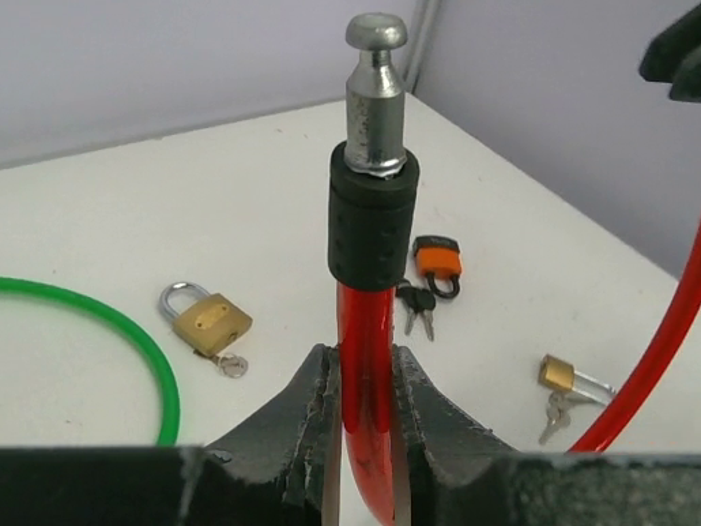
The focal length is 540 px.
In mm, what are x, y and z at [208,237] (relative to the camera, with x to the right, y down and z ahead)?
(-133, -23, 508)

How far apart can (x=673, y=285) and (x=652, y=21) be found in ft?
0.99

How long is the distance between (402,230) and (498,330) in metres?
0.43

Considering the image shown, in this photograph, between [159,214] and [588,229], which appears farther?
[588,229]

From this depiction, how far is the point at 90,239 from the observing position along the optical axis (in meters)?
0.48

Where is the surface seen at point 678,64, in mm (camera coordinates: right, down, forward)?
(114, -69, 184)

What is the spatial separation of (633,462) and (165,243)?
1.627 ft

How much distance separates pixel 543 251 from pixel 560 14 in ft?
1.02

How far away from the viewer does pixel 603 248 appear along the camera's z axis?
2.090ft

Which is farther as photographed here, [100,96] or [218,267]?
[100,96]

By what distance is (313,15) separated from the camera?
0.69 metres

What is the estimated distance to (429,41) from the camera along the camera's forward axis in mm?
833

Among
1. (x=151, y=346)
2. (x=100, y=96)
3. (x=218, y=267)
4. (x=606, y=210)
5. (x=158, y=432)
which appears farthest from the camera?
(x=606, y=210)

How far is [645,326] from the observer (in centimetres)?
54.6

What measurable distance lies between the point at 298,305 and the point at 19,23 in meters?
0.35

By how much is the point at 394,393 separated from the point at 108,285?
1.282ft

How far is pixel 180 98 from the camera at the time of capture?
63.8cm

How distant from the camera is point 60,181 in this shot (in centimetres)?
52.2

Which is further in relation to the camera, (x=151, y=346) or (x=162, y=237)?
(x=162, y=237)

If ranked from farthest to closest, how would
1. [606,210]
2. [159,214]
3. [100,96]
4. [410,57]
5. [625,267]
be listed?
[410,57], [606,210], [625,267], [100,96], [159,214]

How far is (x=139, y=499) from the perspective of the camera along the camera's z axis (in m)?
0.03

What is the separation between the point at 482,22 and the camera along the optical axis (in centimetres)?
75.9

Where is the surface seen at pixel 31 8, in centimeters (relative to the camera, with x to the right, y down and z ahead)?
(-28.0, -22.2, 48.8)
